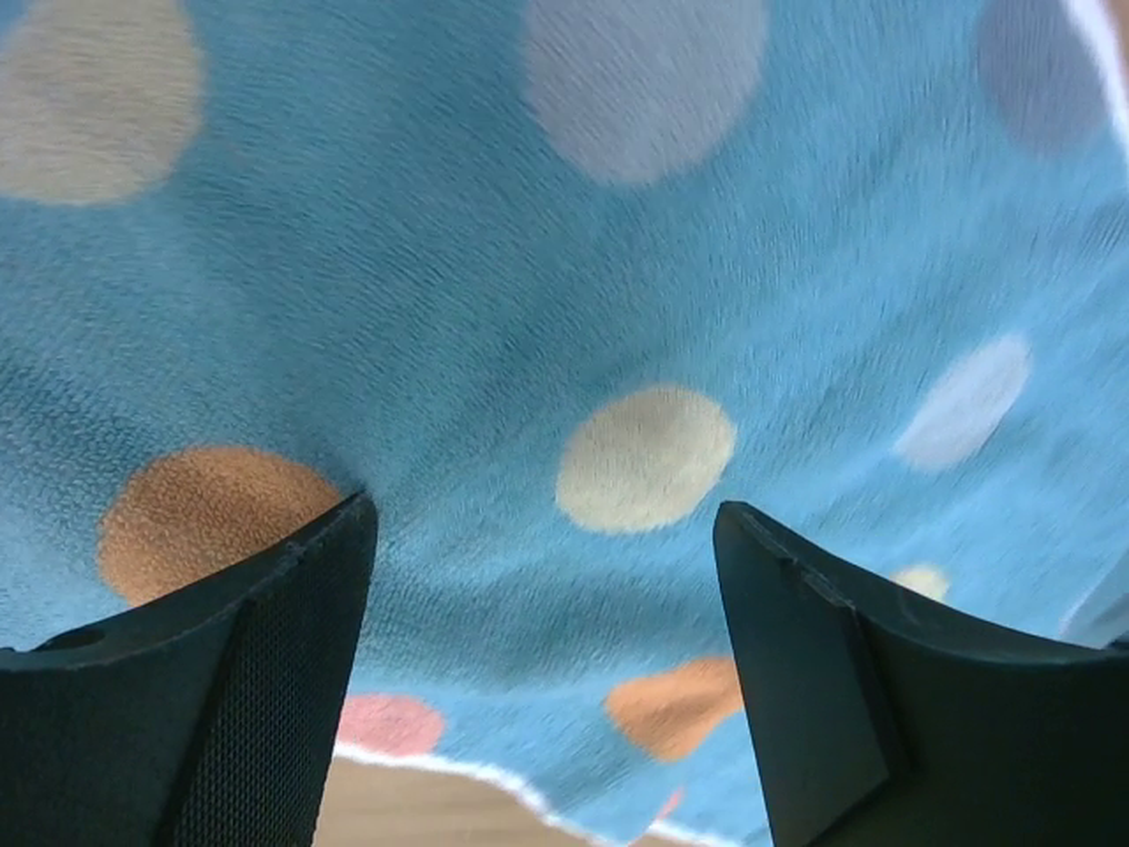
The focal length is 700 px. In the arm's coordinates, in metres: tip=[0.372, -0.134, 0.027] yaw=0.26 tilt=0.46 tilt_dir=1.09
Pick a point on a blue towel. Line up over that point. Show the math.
Blue towel: at (558, 274)
Going straight down, the gripper lands at: (530, 472)
Offset right in the picture ≈ 0.006 m
Offset up in the picture ≈ 0.048 m
Picture right, in the arm's axes = (cos(yaw), sin(yaw)) = (cos(0.26), sin(0.26)) = (0.966, 0.257)
Picture up, in the arm's axes = (-sin(yaw), cos(yaw)) = (-0.257, 0.966)
Move = offset right × picture right + offset up × picture up = 0.006 × (0.966, 0.257) + 0.048 × (-0.257, 0.966) = (-0.007, 0.048) m
Target = tip + move = (0.372, -0.134) + (-0.007, 0.048) = (0.365, -0.086) m
Length of the move = √((-0.007)² + 0.048²) = 0.049 m
Already lined up (within 0.02 m)? 0.049 ≥ 0.02, so no
